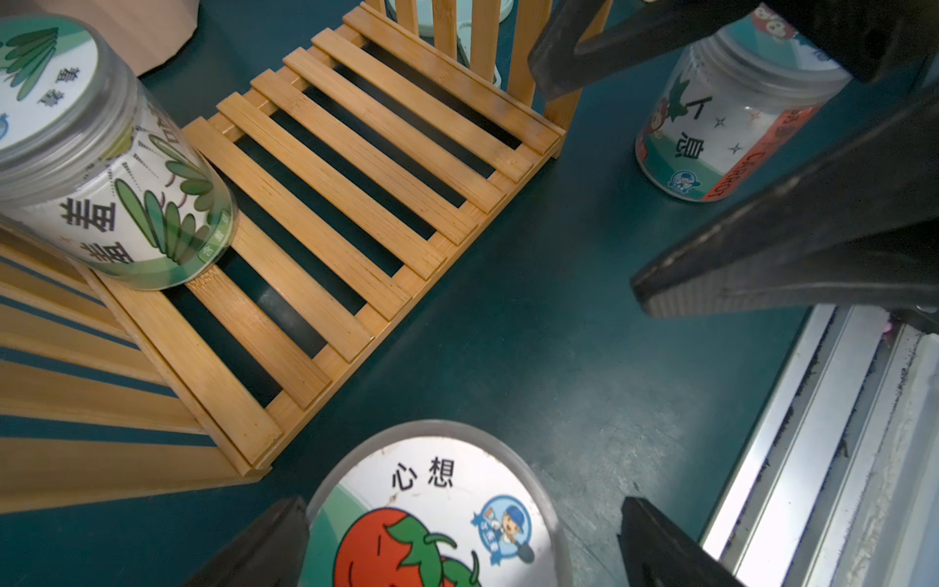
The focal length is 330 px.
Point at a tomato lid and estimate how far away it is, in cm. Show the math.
Location: (432, 512)
Edge pixels: (309, 503), (550, 503)
Size in pixels = 550 − 309 = 241 px
Real size ≈ 7.0 cm
Distance from the camera = focal length × real size / size in pixels = 330 × 7.0 / 241 = 9.6 cm
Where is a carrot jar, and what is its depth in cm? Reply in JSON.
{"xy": [722, 121], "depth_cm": 18.2}
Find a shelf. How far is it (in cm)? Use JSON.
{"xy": [355, 168], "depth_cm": 23.9}
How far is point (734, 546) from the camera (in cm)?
17.0
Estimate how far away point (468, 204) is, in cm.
21.6
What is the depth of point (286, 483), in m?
0.175
